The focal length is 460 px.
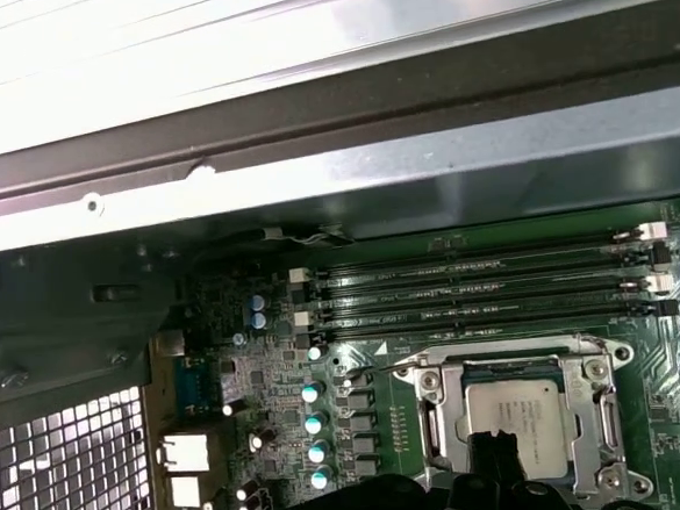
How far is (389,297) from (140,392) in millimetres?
123

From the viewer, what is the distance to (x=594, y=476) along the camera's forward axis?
185mm

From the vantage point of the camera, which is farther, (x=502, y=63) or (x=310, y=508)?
(x=310, y=508)

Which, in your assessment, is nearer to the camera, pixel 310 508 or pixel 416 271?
pixel 310 508

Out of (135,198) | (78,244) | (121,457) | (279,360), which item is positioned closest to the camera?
(135,198)

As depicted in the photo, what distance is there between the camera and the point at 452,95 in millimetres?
68

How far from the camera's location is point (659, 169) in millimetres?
142

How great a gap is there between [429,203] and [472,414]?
3.71 inches

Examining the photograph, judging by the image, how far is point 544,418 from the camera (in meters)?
0.190

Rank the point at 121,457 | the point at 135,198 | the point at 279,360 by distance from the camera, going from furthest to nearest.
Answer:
the point at 279,360
the point at 121,457
the point at 135,198

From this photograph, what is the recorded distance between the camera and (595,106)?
6.5 centimetres

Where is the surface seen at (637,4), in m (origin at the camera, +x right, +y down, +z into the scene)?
(0.040, -0.034, 0.063)

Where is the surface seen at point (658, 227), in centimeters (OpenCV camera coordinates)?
(12.3, -1.1, 17.7)

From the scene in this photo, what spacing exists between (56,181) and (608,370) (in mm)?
204

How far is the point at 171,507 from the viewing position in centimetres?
21.2

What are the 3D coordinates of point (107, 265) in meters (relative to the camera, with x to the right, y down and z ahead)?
(-0.081, 0.004, 0.159)

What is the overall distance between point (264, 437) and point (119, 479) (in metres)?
0.065

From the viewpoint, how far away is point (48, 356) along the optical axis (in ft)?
0.471

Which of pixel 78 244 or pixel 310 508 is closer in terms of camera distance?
pixel 310 508

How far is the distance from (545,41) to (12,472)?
0.186 m

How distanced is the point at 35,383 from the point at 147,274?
2.09 inches

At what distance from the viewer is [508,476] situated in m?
0.113

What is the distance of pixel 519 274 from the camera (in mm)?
202
